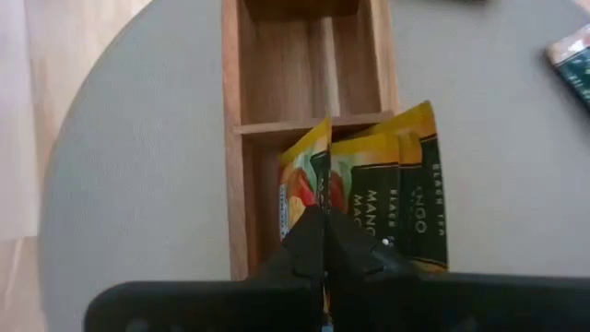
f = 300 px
Question: How far does the camera sit from the wooden tray at (247, 138)? Round it.
Answer: 14 centimetres

Question: How far does the camera sit from pixel (140, 318)? Round it.
Answer: 4 centimetres

Question: How far does the camera sit from pixel (430, 150)? Round it.
Answer: 10 centimetres

Question: How far does the camera sit from pixel (138, 136)? Round it.
Answer: 19 centimetres

Question: How far does the camera sit from pixel (134, 271)? Round it.
Answer: 18 centimetres

